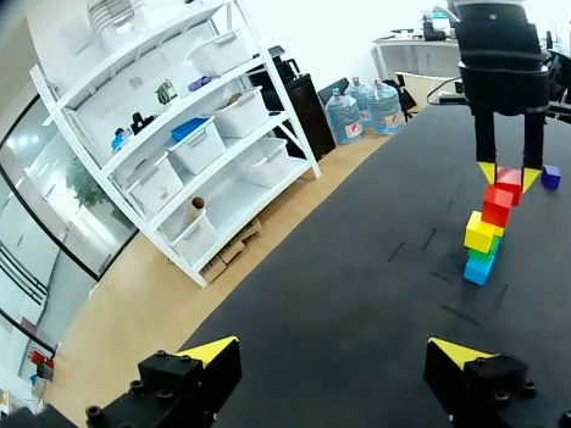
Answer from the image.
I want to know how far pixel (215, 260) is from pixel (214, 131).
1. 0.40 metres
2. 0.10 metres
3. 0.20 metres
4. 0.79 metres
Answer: 4
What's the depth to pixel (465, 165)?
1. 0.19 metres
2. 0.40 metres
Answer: 2
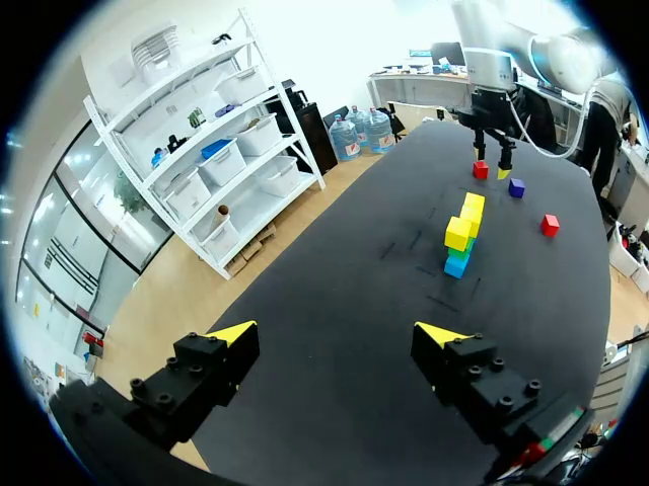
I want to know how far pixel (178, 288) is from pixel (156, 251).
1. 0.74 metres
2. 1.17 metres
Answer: 2
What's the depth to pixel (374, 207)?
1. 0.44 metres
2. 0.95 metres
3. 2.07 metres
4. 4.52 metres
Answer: 1
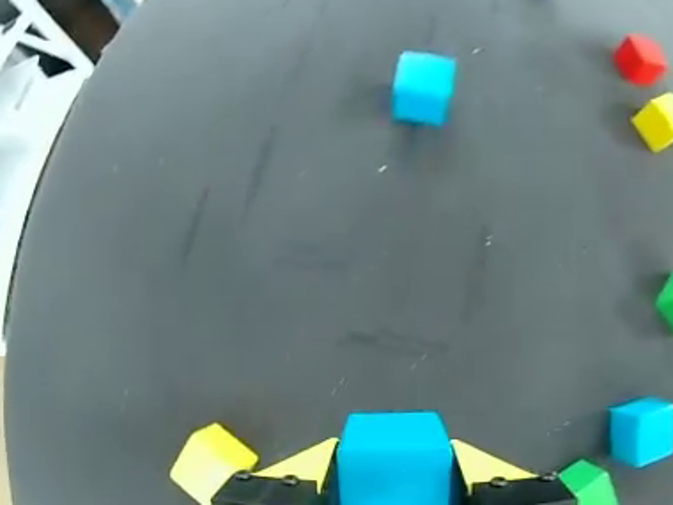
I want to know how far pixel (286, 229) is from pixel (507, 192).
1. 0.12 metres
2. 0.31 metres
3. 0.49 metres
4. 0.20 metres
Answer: 1
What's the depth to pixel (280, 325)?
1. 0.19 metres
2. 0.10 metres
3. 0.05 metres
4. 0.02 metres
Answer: 1
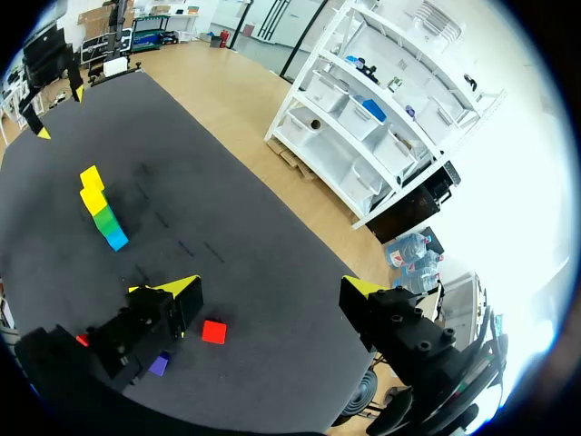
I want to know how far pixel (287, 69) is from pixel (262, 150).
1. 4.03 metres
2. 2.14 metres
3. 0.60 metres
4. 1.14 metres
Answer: 2
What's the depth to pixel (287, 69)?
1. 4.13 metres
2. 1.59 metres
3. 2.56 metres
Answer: 3
